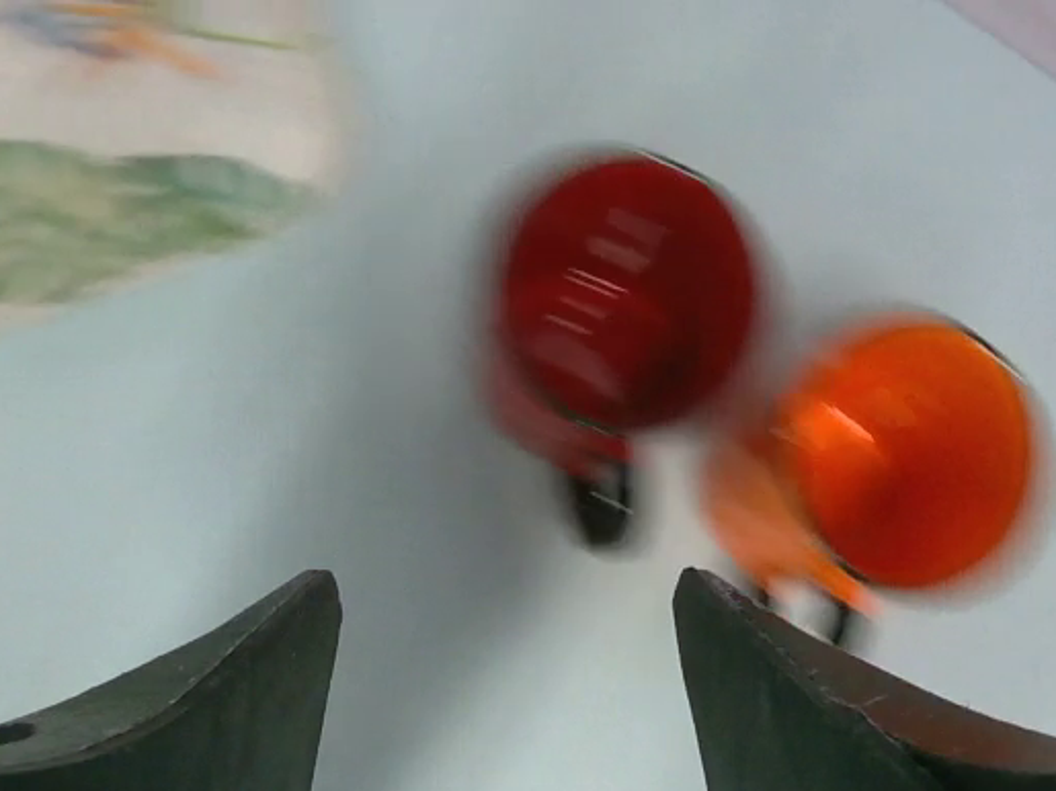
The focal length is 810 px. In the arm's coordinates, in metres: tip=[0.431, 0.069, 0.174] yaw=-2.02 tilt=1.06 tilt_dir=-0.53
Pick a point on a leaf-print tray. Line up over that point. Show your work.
Leaf-print tray: at (80, 148)
Going straight down, the gripper lands at: (452, 607)
Offset right in the image ≈ -0.143 m
Offset up in the image ≈ 0.170 m
Image right, in the arm's axes = (cos(yaw), sin(yaw)) = (cos(-2.02), sin(-2.02)) = (-0.434, -0.901)
Image up, in the arm's axes = (-sin(yaw), cos(yaw)) = (0.901, -0.434)
Move = offset right × image right + offset up × image up = -0.143 × (-0.434, -0.901) + 0.170 × (0.901, -0.434) = (0.215, 0.055) m
Target = tip + move = (0.431, 0.069) + (0.215, 0.055) = (0.646, 0.124) m
Length of the move = √(0.215² + 0.055²) = 0.222 m
Already lined up (within 0.02 m)? 0.222 ≥ 0.02, so no
